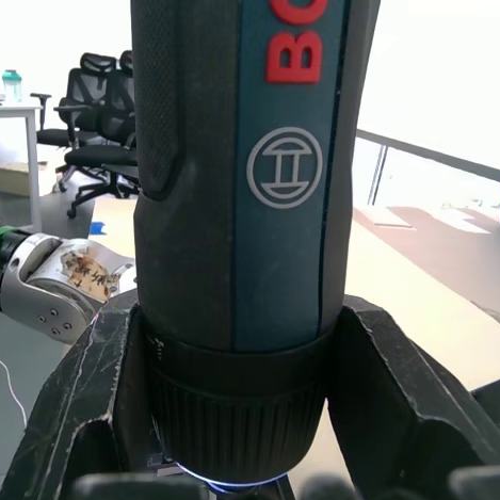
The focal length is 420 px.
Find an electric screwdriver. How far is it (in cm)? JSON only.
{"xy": [250, 84], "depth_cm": 5.6}
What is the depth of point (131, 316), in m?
0.078
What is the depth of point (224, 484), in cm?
8.4
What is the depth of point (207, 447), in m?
0.079
